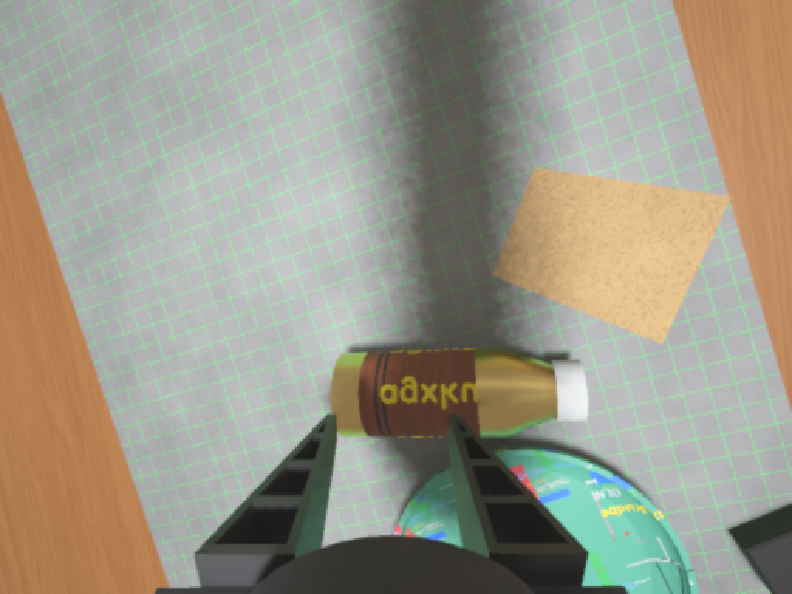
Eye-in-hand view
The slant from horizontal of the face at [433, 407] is 1 degree.
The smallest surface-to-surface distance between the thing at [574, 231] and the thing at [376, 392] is 24 millimeters.
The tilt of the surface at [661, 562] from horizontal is 29 degrees.
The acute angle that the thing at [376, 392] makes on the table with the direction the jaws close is 5 degrees.
